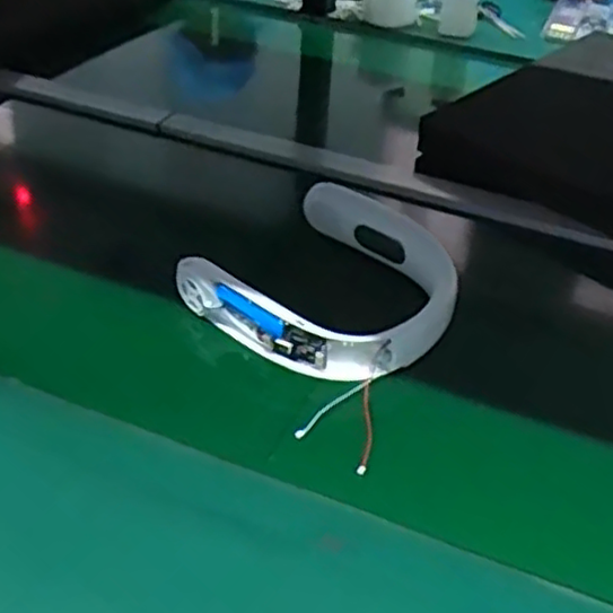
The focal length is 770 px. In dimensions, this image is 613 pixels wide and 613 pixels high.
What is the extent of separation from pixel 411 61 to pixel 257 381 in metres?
0.75

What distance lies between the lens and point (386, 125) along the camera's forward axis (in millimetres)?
1255

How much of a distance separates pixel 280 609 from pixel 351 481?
12.1 cm

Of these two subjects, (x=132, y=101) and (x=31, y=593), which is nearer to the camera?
(x=31, y=593)

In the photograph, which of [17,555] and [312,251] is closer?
[17,555]

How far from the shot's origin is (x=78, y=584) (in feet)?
1.55

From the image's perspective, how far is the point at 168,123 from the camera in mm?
932

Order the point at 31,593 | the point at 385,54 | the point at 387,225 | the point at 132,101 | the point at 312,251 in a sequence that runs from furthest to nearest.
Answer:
the point at 132,101, the point at 385,54, the point at 312,251, the point at 387,225, the point at 31,593

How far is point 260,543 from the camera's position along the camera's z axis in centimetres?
49.2

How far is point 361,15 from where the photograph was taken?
119.5 centimetres

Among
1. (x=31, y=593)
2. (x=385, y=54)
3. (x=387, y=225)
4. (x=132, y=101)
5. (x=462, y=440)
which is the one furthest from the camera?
(x=132, y=101)

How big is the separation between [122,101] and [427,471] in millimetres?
1030

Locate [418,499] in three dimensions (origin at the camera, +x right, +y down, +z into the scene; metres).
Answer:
(0.085, 0.147, 0.579)

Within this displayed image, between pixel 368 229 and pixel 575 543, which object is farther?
pixel 368 229

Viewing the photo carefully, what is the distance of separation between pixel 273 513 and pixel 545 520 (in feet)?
0.75

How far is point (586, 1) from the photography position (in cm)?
132.0

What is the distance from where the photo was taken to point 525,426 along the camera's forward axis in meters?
0.58

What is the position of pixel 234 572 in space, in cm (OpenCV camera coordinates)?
(-4.5, 16.6, 48.1)

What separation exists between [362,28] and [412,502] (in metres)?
0.85

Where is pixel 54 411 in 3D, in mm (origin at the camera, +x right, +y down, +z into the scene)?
(-174, 73, 543)

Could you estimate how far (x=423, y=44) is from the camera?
3.901 feet

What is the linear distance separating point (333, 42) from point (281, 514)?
3.056ft

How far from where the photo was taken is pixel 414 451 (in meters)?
0.57
